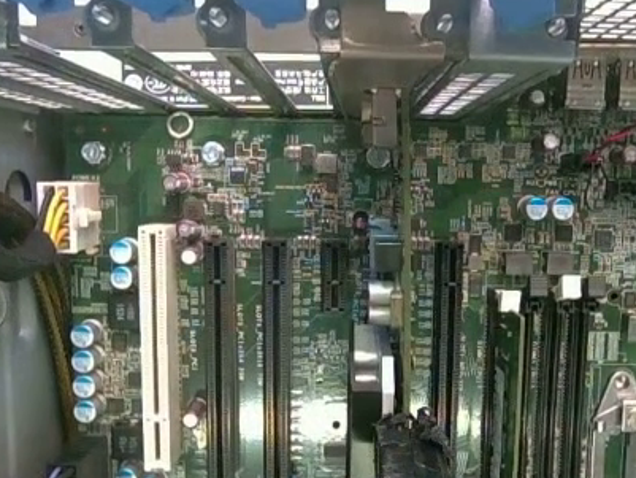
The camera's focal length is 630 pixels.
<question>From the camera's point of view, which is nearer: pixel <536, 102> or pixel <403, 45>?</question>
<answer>pixel <403, 45></answer>
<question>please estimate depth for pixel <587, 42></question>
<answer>7.1 inches</answer>
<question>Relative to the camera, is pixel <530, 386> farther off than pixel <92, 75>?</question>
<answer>yes</answer>
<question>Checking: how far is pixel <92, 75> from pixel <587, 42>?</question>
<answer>5.4 inches</answer>
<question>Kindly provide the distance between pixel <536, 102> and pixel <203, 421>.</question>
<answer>6.4 inches</answer>
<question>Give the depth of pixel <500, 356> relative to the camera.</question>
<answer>8.5 inches</answer>
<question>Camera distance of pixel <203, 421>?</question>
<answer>9.1 inches</answer>
